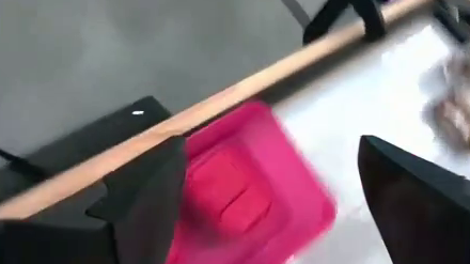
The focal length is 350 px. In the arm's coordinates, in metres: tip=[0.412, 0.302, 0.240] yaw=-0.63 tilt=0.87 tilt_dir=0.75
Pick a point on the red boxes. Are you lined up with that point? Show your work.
Red boxes: at (225, 191)
Spot straight below the gripper: (200, 237)
Error right in the picture ≈ 0.020 m
Error up in the picture ≈ 0.041 m
Picture right, in the arm's axes = (cos(yaw), sin(yaw)) = (cos(-0.63), sin(-0.63)) = (0.808, -0.589)
Picture up, in the arm's axes = (-sin(yaw), cos(yaw)) = (0.589, 0.808)
Move = error right · picture right + error up · picture up = 0.020 · (0.808, -0.589) + 0.041 · (0.589, 0.808) = (0.040, 0.021) m
Target = tip + move = (0.412, 0.302) + (0.040, 0.021) = (0.452, 0.323) m
Length of the move = √(0.040² + 0.021²) = 0.045 m
Lined up (within 0.02 m)? 0.045 ≥ 0.02, so no
